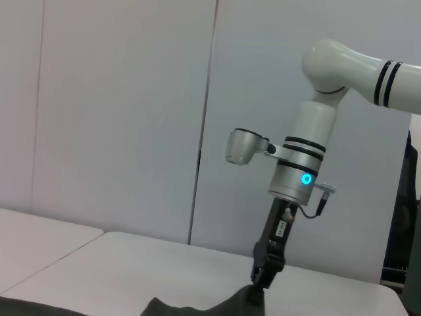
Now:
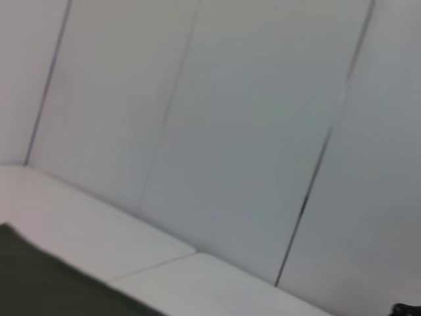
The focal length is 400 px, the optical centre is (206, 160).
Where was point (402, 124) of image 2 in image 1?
[271, 63]
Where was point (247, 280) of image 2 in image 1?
[159, 246]
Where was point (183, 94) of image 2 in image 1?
[50, 71]
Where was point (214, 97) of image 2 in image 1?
[84, 68]
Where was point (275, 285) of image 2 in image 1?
[188, 243]
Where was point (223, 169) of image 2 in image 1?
[113, 142]
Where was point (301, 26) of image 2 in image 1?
out of view
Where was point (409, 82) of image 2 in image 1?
[269, 21]
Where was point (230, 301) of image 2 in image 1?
[143, 272]
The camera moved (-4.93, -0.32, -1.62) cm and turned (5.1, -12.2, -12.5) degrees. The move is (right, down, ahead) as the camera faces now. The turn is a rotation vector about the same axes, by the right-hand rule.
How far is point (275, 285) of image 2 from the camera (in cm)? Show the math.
Match in image 1: (188, 243)
Lens distortion: small
Without the rotation = (188, 243) rotated by (-5.1, 12.2, 12.5) degrees = (252, 285)
Parallax in x = 252 - 275 = -23 px
Pixels from centre = 252 - 206 = 46 px
Depth = (focal length × move right - pixels from centre × move ahead) / parallax = (400 × (-4.93) - 46 × (-1.62)) / (-23) = (-1972 - (-74.52)) / (-23) = -1897.48 / (-23) = 82.5 cm
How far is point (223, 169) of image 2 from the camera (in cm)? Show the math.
Match in image 1: (113, 142)
Lens distortion: small
Without the rotation = (113, 142) rotated by (-5.1, 12.2, 12.5) degrees = (201, 167)
Parallax in x = 201 - 223 = -22 px
Pixels from centre = 201 - 206 = -5 px
Depth = (focal length × move right - pixels from centre × move ahead) / parallax = (400 × (-4.93) - (-5) × (-1.62)) / (-22) = (-1972 - 8.1) / (-22) = -1980.1 / (-22) = 90.0 cm
